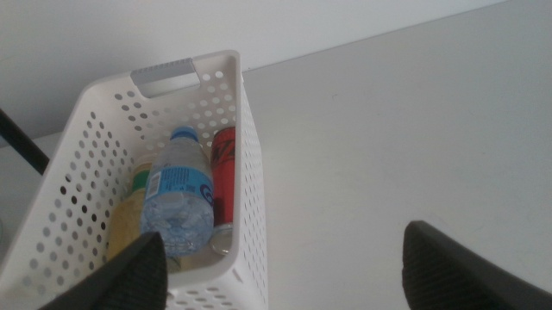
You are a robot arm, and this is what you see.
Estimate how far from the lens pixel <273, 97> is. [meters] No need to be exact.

0.59 meters

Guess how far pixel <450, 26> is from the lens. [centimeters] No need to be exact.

60 centimeters

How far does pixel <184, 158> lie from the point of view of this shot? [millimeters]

386 millimeters

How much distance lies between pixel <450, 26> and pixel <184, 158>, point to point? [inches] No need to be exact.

18 inches

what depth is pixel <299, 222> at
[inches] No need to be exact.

16 inches

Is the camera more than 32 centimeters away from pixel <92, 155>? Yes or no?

yes

